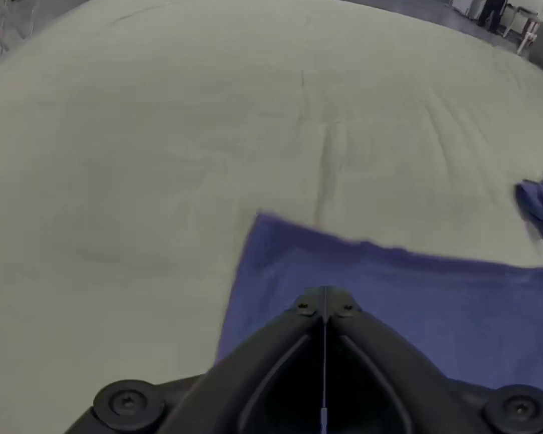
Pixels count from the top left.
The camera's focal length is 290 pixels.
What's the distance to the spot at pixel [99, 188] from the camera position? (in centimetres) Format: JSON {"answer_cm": 26.0}
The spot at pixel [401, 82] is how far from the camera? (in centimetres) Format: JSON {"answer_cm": 43.1}
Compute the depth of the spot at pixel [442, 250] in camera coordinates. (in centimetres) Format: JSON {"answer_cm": 23.5}
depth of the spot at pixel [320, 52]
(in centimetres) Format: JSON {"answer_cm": 47.4}
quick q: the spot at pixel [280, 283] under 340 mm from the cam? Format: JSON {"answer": true}
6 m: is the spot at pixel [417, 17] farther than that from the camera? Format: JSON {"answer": false}
